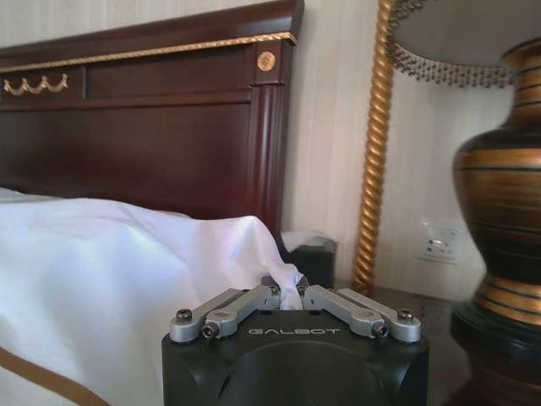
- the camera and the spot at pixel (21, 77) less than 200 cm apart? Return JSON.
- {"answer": true}
